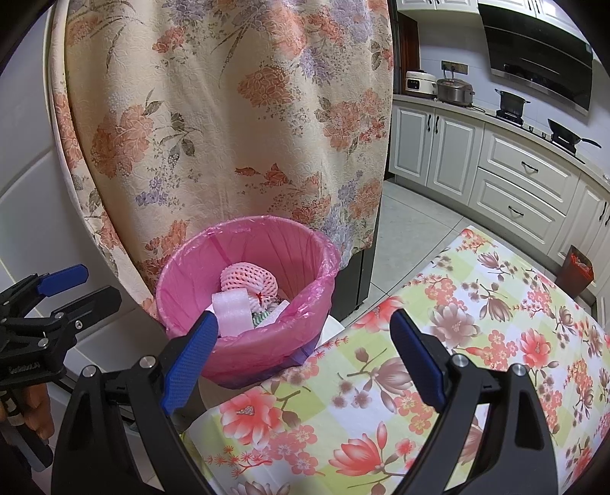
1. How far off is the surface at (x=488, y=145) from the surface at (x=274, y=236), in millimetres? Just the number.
1531
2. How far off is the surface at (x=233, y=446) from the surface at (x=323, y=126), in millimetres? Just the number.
515
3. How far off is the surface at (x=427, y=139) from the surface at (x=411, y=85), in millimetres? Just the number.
470
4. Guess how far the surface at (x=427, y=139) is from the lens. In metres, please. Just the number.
1.409
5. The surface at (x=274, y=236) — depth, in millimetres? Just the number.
385
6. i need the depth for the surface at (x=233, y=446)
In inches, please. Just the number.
7.2
